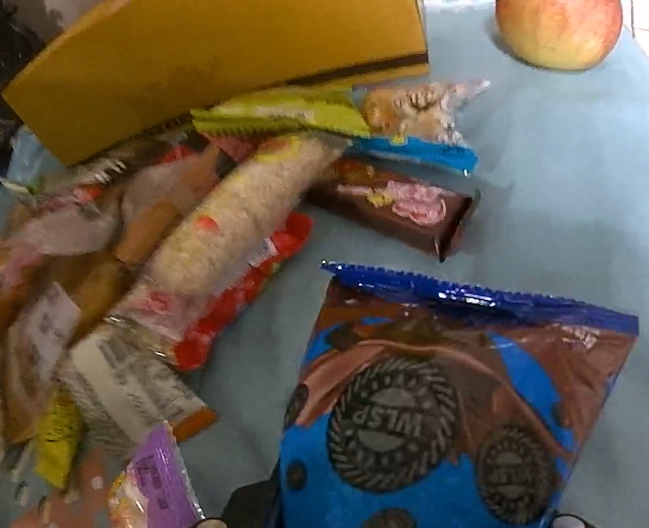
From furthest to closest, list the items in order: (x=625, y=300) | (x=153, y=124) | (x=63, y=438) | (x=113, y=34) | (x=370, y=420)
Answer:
1. (x=153, y=124)
2. (x=113, y=34)
3. (x=63, y=438)
4. (x=625, y=300)
5. (x=370, y=420)

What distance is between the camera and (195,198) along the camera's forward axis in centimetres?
19.2

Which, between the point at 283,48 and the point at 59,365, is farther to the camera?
the point at 283,48

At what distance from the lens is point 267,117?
192mm

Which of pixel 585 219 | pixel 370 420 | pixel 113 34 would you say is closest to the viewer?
pixel 370 420

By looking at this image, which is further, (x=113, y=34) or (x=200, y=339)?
(x=113, y=34)

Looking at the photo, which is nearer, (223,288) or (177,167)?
(223,288)

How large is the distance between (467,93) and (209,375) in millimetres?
183

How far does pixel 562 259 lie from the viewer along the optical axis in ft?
0.49

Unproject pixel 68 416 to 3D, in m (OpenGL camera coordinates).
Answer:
(-0.136, -0.070, -0.181)

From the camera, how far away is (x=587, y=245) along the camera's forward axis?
0.15 metres

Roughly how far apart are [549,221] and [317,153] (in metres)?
0.11

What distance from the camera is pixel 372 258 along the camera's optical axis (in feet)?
0.60

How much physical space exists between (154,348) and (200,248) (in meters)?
0.05

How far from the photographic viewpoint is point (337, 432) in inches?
3.29

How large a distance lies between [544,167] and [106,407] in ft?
0.73

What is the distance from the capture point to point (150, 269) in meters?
0.17

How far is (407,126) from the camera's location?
198mm

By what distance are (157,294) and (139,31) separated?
0.638 ft

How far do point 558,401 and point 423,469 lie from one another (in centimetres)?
3.1

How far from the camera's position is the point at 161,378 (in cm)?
16.4

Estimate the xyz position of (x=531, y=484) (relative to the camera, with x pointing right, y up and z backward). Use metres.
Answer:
(0.038, -0.040, -0.065)

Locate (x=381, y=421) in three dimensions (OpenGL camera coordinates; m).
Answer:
(0.011, -0.032, -0.081)
